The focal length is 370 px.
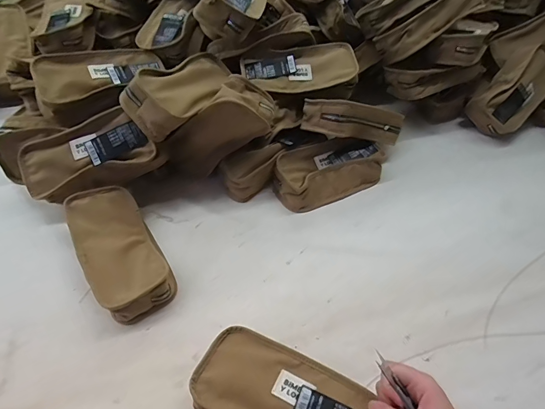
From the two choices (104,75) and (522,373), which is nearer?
(522,373)

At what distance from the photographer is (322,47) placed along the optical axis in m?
0.623

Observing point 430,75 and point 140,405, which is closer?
point 140,405

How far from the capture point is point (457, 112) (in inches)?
30.50

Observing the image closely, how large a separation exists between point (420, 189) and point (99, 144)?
1.714 feet

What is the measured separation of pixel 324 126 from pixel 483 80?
43.4 centimetres

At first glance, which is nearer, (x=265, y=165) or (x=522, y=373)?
(x=522, y=373)

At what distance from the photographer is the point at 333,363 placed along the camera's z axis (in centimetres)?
43.3

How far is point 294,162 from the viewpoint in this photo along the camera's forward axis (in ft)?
1.945

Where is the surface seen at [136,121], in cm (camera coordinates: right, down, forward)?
(-18.0, -11.0, 48.5)

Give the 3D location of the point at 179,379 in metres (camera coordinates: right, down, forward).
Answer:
(-0.104, 0.195, 0.409)

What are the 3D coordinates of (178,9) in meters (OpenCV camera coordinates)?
(-0.167, -0.349, 0.655)

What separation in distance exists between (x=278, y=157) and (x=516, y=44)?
591 millimetres

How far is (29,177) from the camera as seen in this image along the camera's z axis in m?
0.510

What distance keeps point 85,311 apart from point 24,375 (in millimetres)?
86

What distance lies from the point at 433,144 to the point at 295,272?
389mm

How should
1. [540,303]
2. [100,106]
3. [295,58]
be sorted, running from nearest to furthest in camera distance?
[540,303] → [100,106] → [295,58]

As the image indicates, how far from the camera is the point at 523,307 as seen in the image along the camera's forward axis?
0.488 meters

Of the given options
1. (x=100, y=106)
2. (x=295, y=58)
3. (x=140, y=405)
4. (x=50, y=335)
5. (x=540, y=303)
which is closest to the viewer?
(x=140, y=405)

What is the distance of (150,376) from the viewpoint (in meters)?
0.409

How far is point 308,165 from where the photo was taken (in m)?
0.607

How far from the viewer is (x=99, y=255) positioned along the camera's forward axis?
452 mm

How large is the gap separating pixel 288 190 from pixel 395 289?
0.210 meters
